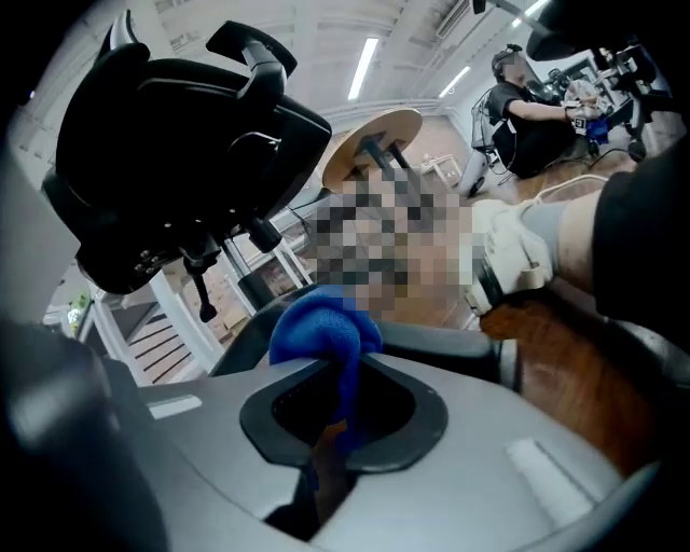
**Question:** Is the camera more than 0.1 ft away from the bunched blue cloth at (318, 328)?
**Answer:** yes

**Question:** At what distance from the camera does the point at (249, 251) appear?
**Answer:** 8 ft

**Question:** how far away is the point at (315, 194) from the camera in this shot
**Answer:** 4 ft

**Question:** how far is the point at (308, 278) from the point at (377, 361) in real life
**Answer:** 7 ft

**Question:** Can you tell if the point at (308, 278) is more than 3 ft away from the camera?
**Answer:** yes

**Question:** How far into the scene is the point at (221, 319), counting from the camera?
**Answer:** 8 ft

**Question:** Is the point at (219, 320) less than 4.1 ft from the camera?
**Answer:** no

